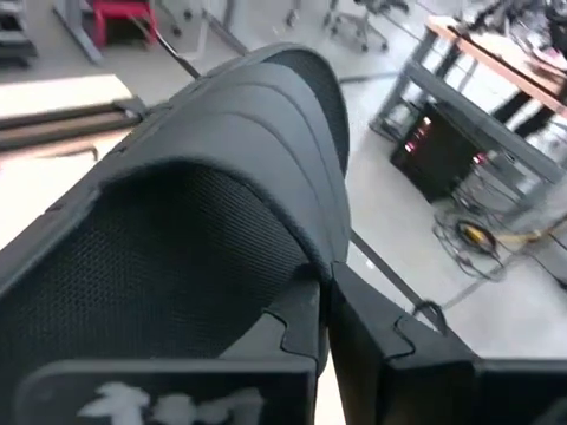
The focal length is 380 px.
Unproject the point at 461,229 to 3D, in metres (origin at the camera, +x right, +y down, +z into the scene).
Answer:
(1.145, 0.110, 2.433)

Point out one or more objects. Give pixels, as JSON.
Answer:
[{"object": "wide strap", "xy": [300, 266]}]

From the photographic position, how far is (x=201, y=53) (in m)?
2.879

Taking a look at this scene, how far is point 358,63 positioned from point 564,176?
2.149 m

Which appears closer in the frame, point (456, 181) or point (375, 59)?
point (456, 181)

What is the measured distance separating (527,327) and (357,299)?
242.7 cm

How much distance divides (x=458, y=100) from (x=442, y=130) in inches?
9.28

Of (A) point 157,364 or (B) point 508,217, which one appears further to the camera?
(B) point 508,217

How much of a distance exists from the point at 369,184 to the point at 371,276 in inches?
29.23

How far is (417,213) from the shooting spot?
95.59 inches

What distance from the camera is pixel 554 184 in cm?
225.2

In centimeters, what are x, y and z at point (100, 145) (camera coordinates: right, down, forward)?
(-34.6, -12.6, 71.5)

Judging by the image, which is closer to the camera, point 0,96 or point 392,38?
point 0,96

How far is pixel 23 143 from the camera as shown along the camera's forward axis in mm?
653

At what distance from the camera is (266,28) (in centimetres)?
356.1

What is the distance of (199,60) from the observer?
9.173 ft

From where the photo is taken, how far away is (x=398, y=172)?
2667 millimetres

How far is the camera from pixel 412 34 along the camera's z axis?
4.670 metres
